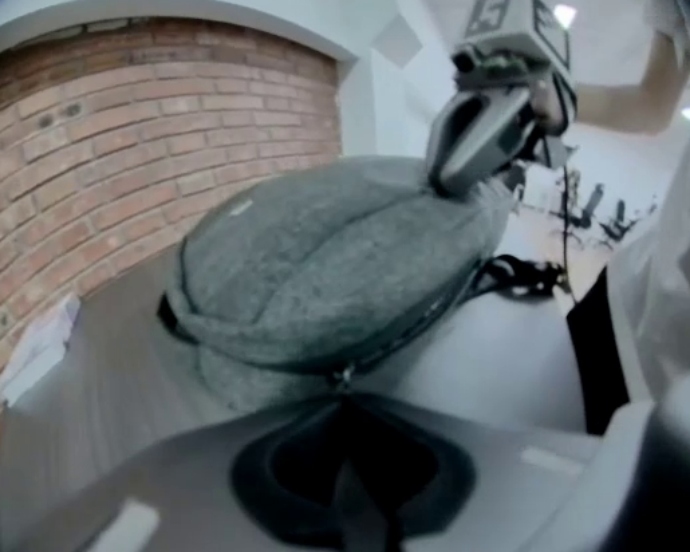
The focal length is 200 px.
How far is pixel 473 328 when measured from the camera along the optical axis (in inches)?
6.33

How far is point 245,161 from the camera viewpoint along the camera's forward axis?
0.598 metres

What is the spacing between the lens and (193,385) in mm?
125

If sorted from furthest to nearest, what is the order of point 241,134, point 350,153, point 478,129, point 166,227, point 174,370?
point 350,153
point 241,134
point 166,227
point 174,370
point 478,129

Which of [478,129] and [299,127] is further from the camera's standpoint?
[299,127]

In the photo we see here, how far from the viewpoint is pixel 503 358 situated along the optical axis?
0.130m

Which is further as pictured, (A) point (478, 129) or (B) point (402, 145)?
(B) point (402, 145)

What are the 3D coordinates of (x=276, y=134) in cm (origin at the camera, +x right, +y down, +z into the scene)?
(-25.2, -53.6, 66.3)

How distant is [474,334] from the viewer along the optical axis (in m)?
0.155

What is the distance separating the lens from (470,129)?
0.118m

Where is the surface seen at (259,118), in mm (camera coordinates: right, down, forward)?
(-293, -556, 584)

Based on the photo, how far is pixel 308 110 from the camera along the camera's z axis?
74.4 cm

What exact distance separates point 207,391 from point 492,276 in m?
0.329

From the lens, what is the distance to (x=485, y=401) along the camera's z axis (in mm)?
103

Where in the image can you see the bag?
(327,261)

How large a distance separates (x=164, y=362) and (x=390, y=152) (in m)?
1.240

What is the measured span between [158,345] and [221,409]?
128 millimetres

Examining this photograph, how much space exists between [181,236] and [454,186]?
65.5 cm
